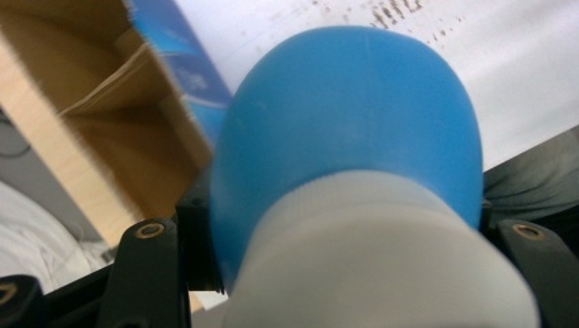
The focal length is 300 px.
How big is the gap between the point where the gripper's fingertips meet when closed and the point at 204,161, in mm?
325

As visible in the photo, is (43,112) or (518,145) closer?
(518,145)

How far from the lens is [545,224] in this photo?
0.48 m

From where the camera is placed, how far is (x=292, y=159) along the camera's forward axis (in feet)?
0.26

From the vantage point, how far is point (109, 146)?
0.27 m

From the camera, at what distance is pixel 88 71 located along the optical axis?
303mm

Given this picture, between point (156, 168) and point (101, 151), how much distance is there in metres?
0.07

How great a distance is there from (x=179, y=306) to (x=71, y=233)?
1.47 m

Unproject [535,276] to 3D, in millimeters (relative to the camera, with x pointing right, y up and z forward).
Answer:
(57, -26, 68)

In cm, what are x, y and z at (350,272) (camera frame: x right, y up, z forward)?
(1.1, -2.0, 5.4)

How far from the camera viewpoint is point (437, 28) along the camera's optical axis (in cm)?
35.3

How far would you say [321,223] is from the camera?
0.06m

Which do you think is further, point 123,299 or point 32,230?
point 32,230

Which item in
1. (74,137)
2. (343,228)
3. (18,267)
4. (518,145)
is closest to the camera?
(343,228)

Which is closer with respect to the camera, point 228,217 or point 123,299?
point 123,299

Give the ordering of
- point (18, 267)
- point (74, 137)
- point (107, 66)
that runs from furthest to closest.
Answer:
point (18, 267) > point (107, 66) > point (74, 137)

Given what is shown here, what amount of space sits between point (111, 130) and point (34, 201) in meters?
1.26

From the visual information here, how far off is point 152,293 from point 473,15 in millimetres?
427

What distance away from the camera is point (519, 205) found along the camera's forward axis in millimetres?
499

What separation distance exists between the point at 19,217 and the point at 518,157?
161.3cm

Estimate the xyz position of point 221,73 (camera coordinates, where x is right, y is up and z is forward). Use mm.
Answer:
(-88, 118, 384)

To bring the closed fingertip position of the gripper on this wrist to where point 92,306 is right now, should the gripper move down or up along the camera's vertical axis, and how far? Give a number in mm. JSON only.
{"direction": "down", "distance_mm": 29}

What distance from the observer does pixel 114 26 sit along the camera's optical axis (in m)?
0.36

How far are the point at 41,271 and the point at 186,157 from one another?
122.1 cm

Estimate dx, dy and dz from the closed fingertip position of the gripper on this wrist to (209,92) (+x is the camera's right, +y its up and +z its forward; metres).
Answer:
(-0.092, 0.081, 0.191)

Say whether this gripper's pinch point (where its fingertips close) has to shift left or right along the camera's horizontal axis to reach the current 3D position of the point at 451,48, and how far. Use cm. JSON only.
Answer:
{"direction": "right", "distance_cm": 18.6}

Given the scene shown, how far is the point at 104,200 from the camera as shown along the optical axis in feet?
1.50
